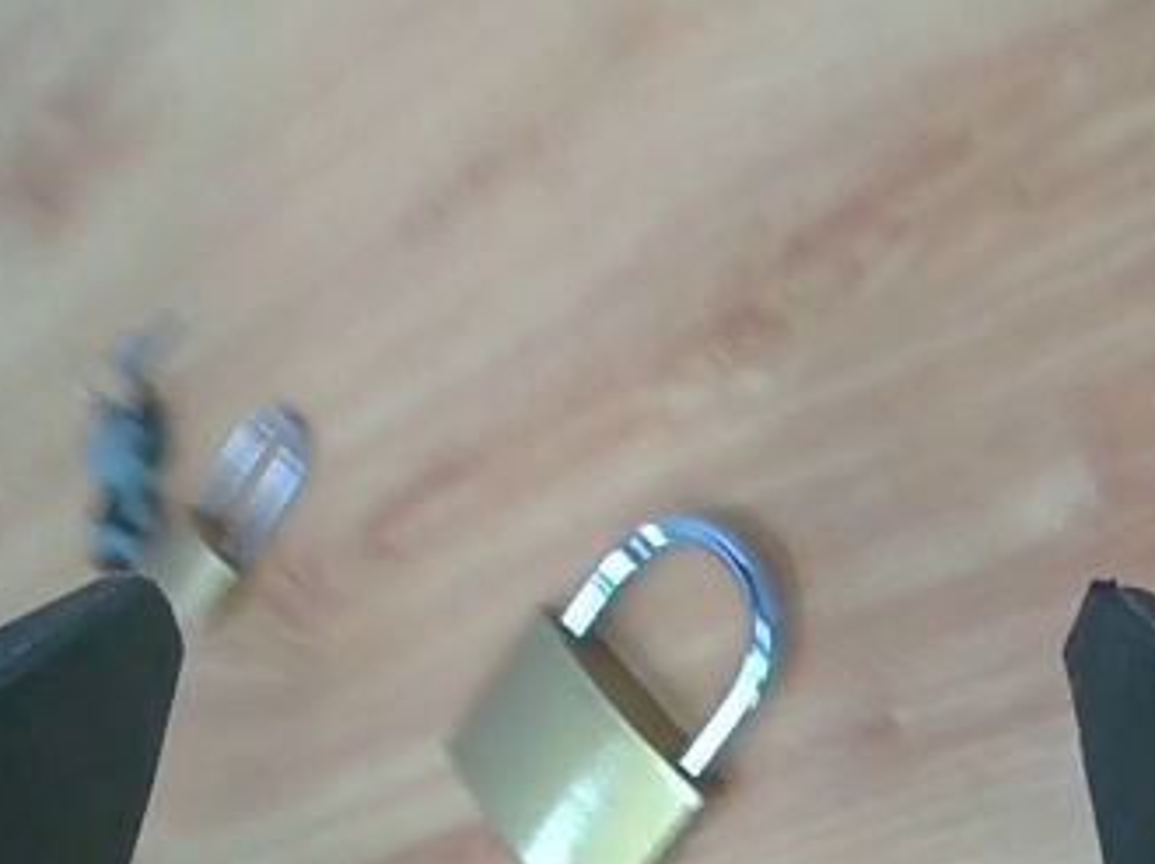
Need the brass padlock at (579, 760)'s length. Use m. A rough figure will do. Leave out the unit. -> 0.10
